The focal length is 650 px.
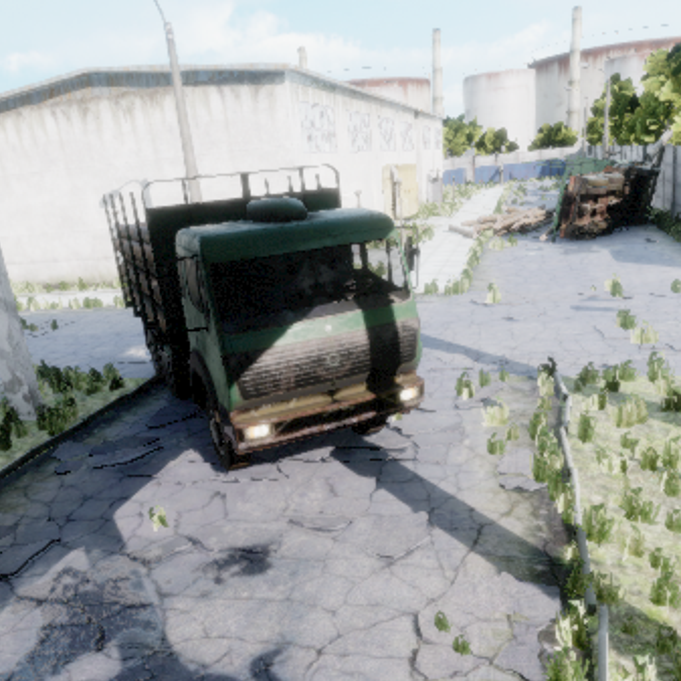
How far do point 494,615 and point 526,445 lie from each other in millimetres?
4199

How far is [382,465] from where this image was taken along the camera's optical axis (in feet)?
32.1

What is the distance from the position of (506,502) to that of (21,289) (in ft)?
93.0

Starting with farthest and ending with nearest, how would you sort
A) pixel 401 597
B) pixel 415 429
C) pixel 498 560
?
1. pixel 415 429
2. pixel 498 560
3. pixel 401 597

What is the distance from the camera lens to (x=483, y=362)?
14367 millimetres

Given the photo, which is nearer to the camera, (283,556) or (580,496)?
(283,556)

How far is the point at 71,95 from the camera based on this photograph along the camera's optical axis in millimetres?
29259

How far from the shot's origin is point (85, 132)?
2954cm

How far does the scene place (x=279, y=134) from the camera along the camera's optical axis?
27.3 metres

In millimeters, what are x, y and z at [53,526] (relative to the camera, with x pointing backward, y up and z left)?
(-8749, -2623, 4002)

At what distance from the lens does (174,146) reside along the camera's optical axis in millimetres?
28636

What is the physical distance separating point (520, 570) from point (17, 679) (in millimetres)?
5294

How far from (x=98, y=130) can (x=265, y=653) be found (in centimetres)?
2801

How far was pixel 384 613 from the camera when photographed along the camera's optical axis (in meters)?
6.42

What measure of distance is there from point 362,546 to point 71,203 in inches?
1086

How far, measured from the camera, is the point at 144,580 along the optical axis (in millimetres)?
7362

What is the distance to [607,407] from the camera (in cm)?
1129

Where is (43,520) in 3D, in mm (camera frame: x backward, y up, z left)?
(-8995, -2607, 4254)

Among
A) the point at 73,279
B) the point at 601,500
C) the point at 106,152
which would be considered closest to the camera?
the point at 601,500

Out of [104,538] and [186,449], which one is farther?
[186,449]

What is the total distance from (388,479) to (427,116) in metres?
59.7

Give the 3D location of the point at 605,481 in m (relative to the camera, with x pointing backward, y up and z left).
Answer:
(-8.70, -1.98, -3.63)

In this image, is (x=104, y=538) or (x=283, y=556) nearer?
(x=283, y=556)
